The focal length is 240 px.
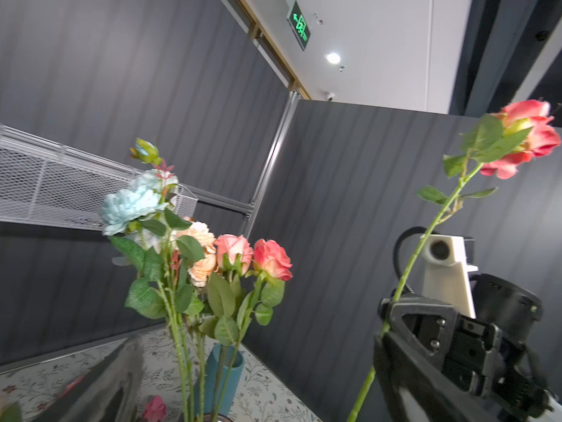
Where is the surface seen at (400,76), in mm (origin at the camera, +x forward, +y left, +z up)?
(2431, -1160, 1235)

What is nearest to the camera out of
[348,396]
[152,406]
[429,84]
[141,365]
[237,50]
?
[141,365]

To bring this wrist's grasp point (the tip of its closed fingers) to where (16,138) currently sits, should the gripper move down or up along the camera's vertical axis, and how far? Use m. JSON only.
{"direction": "up", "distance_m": 0.169}

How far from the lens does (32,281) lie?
46.8 cm

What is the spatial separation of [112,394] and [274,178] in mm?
941

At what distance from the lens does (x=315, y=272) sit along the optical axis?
2.808 ft

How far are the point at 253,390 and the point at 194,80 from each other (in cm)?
85.4

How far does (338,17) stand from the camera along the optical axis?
79.08 inches

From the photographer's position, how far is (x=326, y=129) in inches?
35.73

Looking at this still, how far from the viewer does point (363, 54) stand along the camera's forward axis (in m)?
2.304

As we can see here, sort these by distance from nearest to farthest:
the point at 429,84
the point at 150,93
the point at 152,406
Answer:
the point at 152,406, the point at 150,93, the point at 429,84

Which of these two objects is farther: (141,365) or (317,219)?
(317,219)

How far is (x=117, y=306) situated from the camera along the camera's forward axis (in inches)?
25.72

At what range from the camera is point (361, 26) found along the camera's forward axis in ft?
6.640

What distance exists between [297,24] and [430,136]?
1823 mm

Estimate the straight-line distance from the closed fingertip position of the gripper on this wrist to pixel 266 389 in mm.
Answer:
793

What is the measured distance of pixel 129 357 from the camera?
0.263 ft

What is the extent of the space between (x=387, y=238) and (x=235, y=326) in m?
0.580

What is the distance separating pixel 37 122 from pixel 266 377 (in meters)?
0.873

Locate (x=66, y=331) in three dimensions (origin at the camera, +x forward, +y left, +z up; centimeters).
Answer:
(55.9, 55.2, -28.9)

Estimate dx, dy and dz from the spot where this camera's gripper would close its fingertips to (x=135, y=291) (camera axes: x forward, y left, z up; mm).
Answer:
(145, 148, -30)

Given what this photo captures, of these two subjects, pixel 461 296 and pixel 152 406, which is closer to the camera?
pixel 461 296

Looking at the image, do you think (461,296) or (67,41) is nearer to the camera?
(461,296)

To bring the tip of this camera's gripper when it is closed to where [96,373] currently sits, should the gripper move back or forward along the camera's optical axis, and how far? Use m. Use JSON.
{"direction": "back", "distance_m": 0.028}

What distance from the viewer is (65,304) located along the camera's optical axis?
21.10 inches

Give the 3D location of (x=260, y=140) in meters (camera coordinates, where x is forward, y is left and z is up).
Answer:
(0.914, 0.084, 0.257)

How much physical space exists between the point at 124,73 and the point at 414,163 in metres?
0.804
